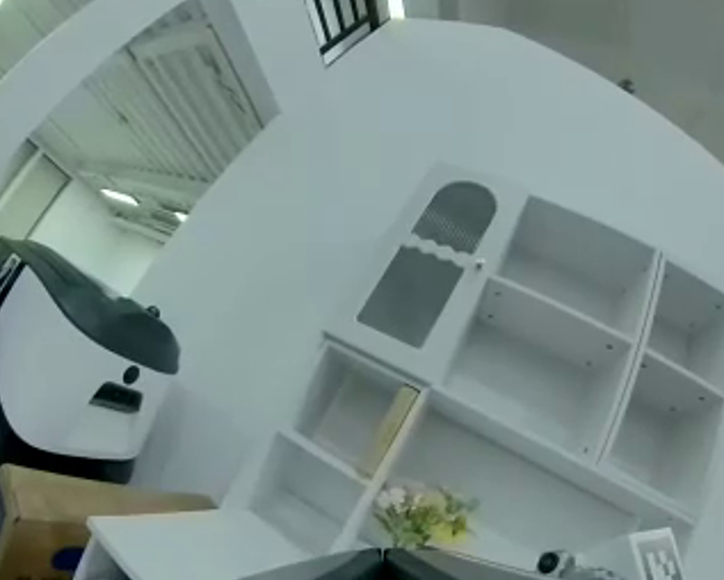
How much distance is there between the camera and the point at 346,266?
1.327 metres

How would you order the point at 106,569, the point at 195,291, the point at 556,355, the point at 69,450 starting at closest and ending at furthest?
the point at 106,569
the point at 69,450
the point at 556,355
the point at 195,291

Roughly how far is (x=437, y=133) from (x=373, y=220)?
1.983ft

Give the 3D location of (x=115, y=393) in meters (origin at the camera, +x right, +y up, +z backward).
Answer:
(-0.675, -0.244, -0.802)

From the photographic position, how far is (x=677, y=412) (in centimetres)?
76.9

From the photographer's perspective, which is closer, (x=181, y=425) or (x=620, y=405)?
(x=620, y=405)

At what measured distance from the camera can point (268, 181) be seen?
1751mm

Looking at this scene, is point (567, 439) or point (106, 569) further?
point (567, 439)

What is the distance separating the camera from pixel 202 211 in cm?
177.4

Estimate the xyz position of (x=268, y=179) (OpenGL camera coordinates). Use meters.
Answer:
(-0.466, 0.568, -1.761)

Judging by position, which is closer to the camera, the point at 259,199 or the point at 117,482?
the point at 117,482

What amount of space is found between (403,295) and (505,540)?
74.7 centimetres

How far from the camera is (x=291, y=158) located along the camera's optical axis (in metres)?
1.808

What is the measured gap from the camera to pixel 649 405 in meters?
0.832

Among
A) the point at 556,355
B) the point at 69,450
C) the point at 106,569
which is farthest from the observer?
the point at 556,355

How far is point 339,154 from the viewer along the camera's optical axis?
1.714 m

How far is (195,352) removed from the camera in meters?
1.295

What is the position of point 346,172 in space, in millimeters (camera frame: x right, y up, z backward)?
(-74, 542, -1618)

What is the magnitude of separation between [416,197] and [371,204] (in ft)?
1.302

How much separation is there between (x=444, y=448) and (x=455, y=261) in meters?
0.542

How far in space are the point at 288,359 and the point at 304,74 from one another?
1.965 meters

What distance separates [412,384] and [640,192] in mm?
1344

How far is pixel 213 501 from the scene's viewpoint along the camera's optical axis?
950 millimetres
